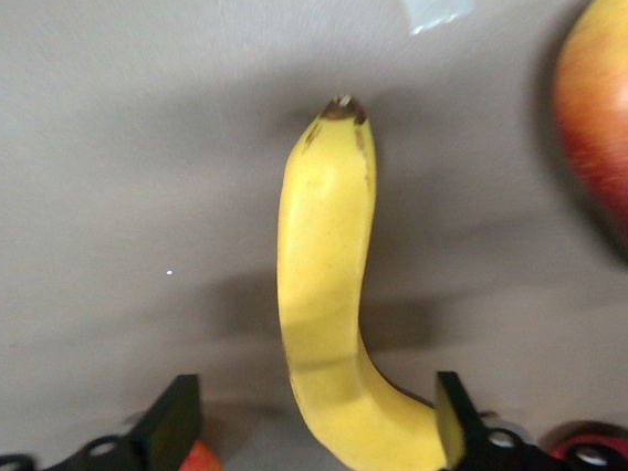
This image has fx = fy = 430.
Operator: How far is the banana at column 381, row 431 displaced vertically from the end effector's aim, in the end effector frame in metres?
Robot: down by 0.032
Operator: what depth is the banana at column 381, row 431 at
Answer in metres.
Robot: 0.189
Operator: sideways offset the banana at column 381, row 431 vs gripper
Answer in metres.
Robot: right by 0.026
Operator: The apple at column 625, row 86 - up or down from the tool axis in the wrist image?
Robot: up
Operator: What is the depth value of the apple at column 625, row 86 in metres?
Robot: 0.125
Operator: What's the horizontal offset of the apple at column 625, row 86 from the tool tip in this view in metres?
Robot: right by 0.092
